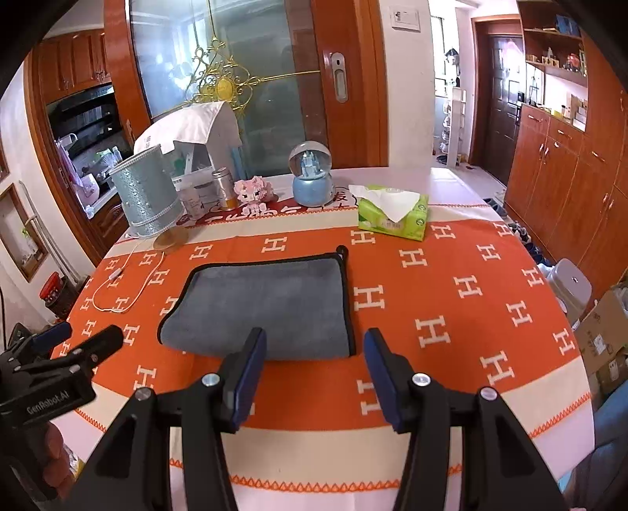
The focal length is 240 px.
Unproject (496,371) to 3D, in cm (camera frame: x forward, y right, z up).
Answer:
(23.4, 24.5, -13.6)

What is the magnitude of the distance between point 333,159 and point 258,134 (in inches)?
10.42

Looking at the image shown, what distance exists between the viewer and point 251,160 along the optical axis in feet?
2.501

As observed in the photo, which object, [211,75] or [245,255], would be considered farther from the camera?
[211,75]

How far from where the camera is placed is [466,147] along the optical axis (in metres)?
2.428

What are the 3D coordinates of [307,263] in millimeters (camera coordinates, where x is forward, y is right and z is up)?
(406, -13, 11)

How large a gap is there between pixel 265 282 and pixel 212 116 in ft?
1.576

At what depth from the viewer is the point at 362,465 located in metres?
0.194

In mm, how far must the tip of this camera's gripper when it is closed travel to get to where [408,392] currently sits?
64

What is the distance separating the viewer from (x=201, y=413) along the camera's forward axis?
0.061 meters

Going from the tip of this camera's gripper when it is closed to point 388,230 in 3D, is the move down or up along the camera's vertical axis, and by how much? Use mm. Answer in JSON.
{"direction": "up", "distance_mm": 112}

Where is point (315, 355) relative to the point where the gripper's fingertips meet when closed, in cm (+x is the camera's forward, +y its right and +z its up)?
(15.7, -0.1, -6.8)

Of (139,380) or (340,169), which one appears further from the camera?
(340,169)

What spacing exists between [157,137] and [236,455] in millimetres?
744

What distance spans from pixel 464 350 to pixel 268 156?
796mm

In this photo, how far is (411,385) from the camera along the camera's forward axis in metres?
0.075

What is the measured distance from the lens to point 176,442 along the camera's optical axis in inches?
8.45

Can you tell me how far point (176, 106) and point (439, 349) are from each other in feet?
3.196

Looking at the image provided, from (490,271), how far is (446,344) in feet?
0.618

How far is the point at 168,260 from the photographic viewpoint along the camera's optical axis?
19.22 inches

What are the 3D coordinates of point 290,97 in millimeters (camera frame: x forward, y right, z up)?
(602, -76, 537)

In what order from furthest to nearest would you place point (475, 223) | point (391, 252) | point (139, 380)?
point (475, 223) > point (391, 252) > point (139, 380)

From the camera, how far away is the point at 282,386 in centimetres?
27.3

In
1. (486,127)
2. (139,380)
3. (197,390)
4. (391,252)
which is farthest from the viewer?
(486,127)

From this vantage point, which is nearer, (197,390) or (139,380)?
(197,390)

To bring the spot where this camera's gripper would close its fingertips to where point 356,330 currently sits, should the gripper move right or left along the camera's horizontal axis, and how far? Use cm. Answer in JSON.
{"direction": "right", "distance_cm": 5.6}

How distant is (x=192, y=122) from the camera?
477 millimetres
